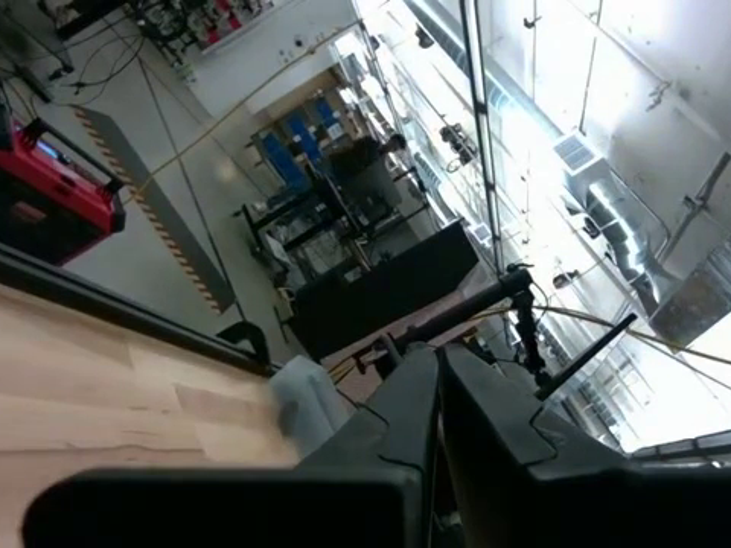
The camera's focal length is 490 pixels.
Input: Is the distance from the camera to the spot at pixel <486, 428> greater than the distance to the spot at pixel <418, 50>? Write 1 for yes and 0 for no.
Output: 0
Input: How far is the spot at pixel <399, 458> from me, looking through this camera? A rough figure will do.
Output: 2 inches
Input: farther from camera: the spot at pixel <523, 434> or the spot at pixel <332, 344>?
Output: the spot at pixel <332, 344>
